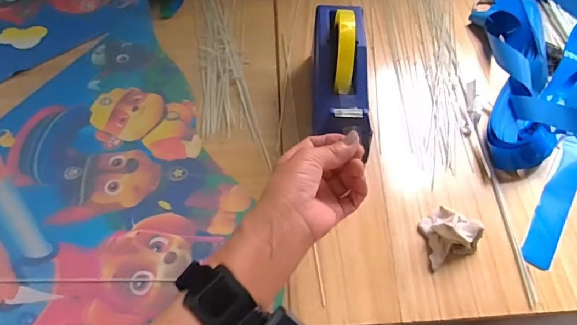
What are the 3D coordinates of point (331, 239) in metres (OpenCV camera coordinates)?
(0.050, 0.089, 0.508)

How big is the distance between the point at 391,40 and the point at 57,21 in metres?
0.535

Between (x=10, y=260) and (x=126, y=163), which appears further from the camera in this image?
(x=126, y=163)

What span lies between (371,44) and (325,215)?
0.402 metres

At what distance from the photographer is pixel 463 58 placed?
65.9 centimetres

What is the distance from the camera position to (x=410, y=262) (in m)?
0.494

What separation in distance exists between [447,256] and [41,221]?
18.61 inches

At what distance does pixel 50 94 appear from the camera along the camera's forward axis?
2.063 feet

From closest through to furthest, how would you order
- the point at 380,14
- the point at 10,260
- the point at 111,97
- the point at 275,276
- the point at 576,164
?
the point at 275,276 < the point at 10,260 < the point at 576,164 < the point at 111,97 < the point at 380,14

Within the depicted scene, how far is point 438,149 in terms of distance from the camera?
0.572 m

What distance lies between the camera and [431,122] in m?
0.594

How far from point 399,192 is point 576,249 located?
21.5cm

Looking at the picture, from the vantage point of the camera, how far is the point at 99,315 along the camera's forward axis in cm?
46.8

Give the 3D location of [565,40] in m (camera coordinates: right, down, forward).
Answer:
(0.443, -0.195, 0.672)

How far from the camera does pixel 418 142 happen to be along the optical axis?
0.577 meters

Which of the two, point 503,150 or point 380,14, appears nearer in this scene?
point 503,150

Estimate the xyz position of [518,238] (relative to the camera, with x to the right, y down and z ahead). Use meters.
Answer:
(0.274, 0.091, 0.510)

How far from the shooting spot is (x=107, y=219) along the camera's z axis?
528mm

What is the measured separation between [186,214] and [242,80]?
219 millimetres

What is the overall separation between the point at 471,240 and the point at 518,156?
0.457ft

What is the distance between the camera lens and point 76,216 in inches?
20.87

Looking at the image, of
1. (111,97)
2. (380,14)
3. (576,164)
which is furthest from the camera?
(380,14)

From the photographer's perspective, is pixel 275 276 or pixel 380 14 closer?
pixel 275 276
